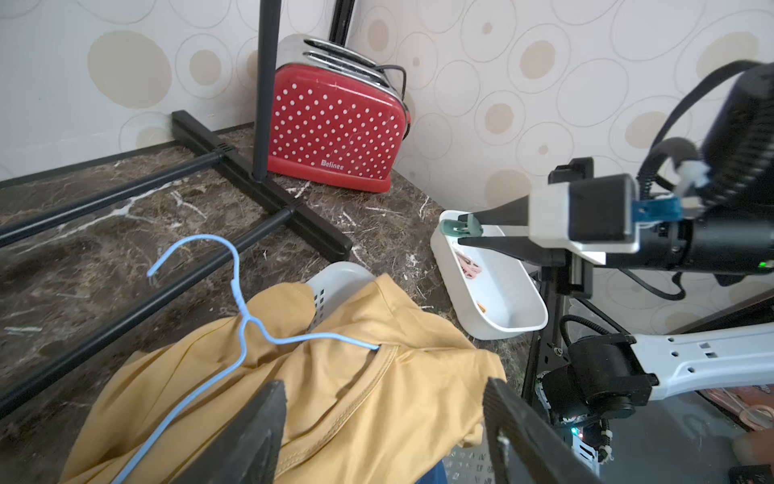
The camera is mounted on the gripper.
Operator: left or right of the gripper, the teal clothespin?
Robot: right
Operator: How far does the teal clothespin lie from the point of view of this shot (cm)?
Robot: 25.8
